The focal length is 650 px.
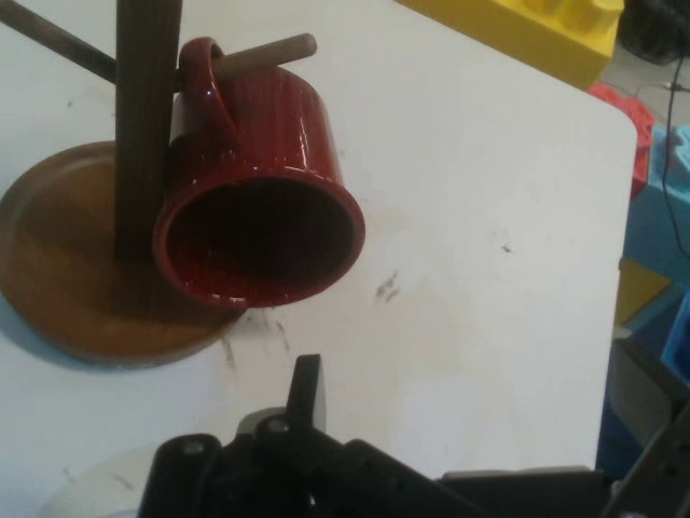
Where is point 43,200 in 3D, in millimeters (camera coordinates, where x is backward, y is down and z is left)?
(-368, -32, 169)

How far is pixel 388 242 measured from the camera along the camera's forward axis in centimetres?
44.9

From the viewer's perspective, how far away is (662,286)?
109.7 centimetres

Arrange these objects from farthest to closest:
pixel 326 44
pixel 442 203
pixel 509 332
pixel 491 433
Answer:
1. pixel 326 44
2. pixel 442 203
3. pixel 509 332
4. pixel 491 433

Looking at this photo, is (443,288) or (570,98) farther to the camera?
(570,98)

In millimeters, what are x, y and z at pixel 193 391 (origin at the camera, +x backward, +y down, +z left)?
(-351, 71, 82)

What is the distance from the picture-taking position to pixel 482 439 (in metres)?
0.381

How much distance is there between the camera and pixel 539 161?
1.782 ft

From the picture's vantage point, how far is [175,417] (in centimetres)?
34.1

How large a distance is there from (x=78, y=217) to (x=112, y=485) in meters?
0.148

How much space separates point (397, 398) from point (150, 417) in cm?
13.8

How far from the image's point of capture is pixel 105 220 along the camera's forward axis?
37.4 cm

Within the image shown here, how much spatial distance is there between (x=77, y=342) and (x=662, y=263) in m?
0.976

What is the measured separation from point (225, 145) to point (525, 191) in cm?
30.4

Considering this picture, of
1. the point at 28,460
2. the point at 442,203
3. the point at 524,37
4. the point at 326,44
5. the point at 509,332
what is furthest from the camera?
the point at 524,37

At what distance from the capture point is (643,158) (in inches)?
38.79

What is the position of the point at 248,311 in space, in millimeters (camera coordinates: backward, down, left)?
(-387, 32, 58)

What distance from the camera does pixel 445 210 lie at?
1.576 ft

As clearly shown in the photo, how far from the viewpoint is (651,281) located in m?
1.094

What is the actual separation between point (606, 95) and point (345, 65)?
63.2 centimetres

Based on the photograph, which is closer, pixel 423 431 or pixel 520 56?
pixel 423 431

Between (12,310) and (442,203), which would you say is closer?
(12,310)

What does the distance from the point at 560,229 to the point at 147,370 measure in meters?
0.320
